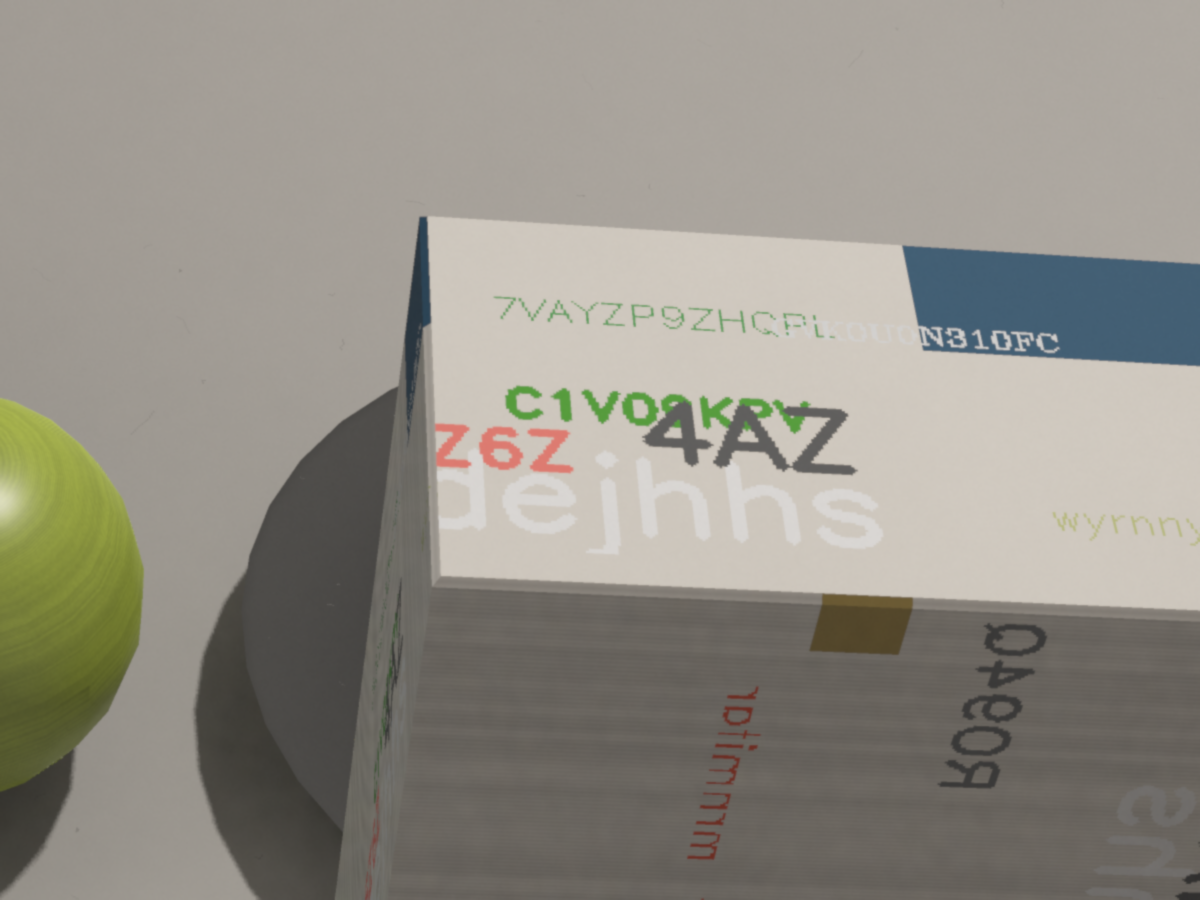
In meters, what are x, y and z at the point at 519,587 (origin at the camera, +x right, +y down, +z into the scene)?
(-0.008, 0.013, 0.302)

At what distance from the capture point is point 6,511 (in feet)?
1.899

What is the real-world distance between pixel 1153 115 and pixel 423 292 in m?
0.538

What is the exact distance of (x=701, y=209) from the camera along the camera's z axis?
78.3 centimetres

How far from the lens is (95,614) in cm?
58.8

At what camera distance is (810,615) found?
0.307 meters

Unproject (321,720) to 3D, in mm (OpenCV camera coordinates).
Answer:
(-56, 54, 627)

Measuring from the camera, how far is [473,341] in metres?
0.325

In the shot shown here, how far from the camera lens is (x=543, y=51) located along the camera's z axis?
820mm

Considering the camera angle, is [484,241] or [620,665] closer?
[620,665]

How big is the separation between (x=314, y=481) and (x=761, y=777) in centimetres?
35.4

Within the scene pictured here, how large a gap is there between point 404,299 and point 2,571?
0.191 meters

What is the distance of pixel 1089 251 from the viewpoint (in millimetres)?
792

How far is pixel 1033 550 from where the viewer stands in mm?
315

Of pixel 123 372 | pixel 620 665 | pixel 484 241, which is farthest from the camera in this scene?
pixel 123 372

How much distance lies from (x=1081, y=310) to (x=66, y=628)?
0.288m

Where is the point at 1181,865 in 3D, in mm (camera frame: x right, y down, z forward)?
(63, 45, 340)

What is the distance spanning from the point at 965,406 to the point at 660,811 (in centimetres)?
5.3

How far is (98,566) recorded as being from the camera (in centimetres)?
59.0

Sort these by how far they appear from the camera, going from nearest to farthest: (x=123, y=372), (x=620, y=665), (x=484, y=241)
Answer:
(x=620, y=665) → (x=484, y=241) → (x=123, y=372)

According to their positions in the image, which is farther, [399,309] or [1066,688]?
[399,309]
